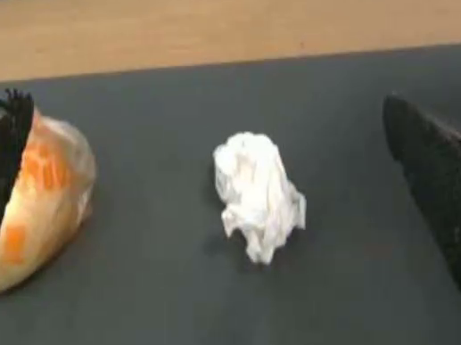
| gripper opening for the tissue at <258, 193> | 3.8cm. |
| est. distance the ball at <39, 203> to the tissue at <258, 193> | 11.5cm. |
